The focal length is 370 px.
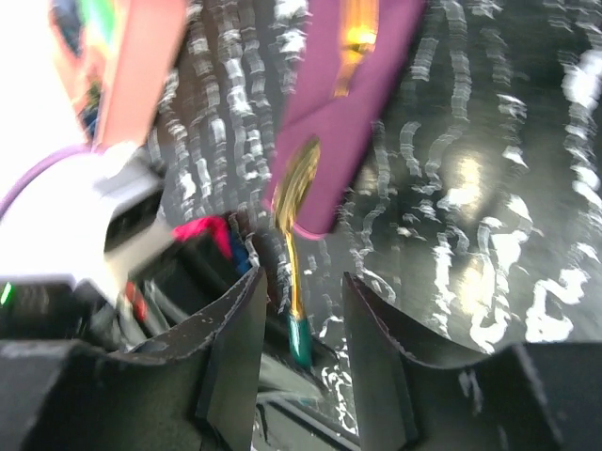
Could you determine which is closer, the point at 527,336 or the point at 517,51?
the point at 517,51

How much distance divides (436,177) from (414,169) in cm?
2.0

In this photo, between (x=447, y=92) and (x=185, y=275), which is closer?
(x=185, y=275)

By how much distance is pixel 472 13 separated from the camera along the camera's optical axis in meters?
0.233

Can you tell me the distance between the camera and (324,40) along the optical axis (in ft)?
0.978

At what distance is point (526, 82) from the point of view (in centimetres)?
22.2

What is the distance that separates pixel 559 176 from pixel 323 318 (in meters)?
0.272

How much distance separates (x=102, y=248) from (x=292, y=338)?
4.81 inches

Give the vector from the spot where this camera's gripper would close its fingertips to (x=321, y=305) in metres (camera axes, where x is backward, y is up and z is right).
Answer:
(-0.264, -0.066, 0.020)

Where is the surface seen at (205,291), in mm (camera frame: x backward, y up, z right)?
(-238, -40, -64)

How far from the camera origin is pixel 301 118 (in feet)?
1.083

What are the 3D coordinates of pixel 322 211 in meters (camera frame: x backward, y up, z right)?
(-0.345, 0.016, 0.016)

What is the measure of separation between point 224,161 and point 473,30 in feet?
1.060

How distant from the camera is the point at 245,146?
43.6 cm

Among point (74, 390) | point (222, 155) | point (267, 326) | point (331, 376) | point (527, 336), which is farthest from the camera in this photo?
point (222, 155)

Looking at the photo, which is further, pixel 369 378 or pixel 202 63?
pixel 202 63

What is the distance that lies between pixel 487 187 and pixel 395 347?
219 millimetres

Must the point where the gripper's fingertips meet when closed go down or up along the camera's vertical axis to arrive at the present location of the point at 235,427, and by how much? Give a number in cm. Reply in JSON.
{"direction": "down", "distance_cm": 2.9}

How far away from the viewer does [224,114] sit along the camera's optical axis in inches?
17.65

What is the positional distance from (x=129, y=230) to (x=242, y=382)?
143 mm

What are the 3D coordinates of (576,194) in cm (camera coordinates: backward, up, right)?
(-21.9, 2.1, 16.3)

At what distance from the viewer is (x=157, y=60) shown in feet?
1.541

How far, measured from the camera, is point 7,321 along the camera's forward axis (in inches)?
8.26

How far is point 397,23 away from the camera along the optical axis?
25.5 cm

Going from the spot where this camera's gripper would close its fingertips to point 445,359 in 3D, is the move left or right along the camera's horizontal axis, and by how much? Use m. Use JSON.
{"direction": "right", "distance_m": 0.017}

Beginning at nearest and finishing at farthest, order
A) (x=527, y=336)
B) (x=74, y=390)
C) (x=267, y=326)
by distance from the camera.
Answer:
(x=74, y=390)
(x=267, y=326)
(x=527, y=336)

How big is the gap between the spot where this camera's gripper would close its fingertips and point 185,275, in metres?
0.104
